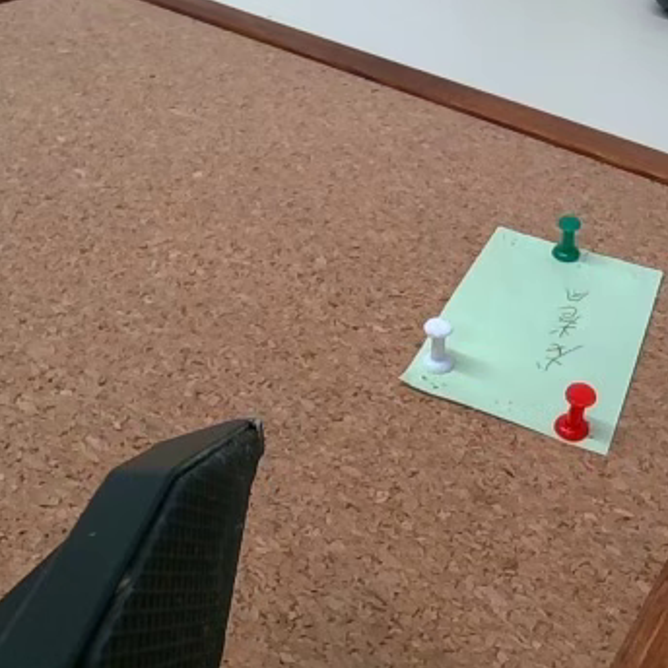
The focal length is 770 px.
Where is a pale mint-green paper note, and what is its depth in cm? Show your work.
Location: (542, 325)
Edges: (451, 299), (634, 364)
Apparent size = sqrt((634 - 451)**2 + (364 - 299)**2) = 194 px
Real size ~ 5.0 cm
Depth = focal length * real size / apparent size = 770 * 5.0 / 194 = 19.8 cm
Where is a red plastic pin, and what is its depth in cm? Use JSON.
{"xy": [573, 426], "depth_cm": 17.2}
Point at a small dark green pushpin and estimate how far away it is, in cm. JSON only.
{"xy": [564, 251], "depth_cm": 22.4}
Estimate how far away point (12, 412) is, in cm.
16.5
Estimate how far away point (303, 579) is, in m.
0.14
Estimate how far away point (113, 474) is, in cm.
7.9
